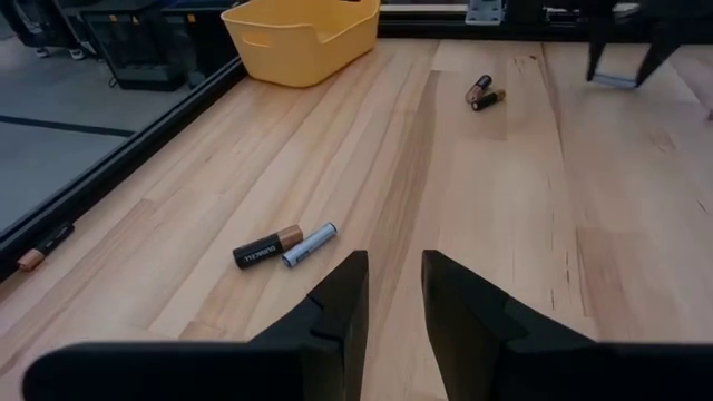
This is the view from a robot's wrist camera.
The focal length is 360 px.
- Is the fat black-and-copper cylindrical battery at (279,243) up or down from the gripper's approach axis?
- Down
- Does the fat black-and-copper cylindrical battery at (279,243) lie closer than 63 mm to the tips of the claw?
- Nope
